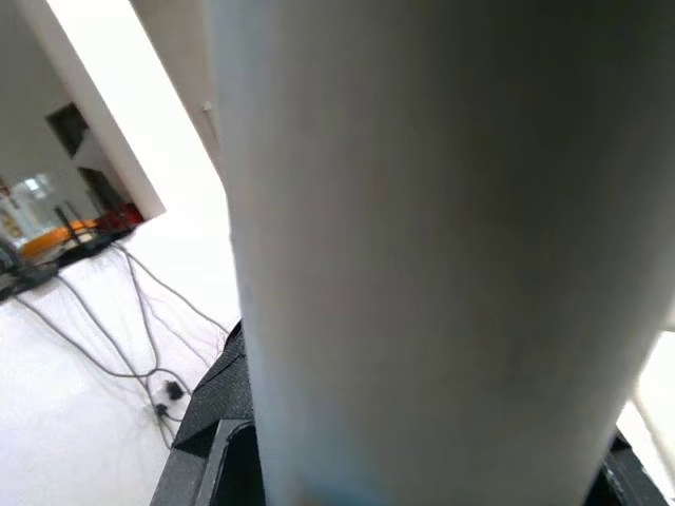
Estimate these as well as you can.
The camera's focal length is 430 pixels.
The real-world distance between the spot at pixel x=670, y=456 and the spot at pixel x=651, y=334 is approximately 0.263 metres.
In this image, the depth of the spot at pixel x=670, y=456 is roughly 0.240 metres.
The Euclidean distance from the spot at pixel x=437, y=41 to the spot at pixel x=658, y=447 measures 0.308 metres.
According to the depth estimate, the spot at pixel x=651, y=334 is 0.053 metres from the camera.
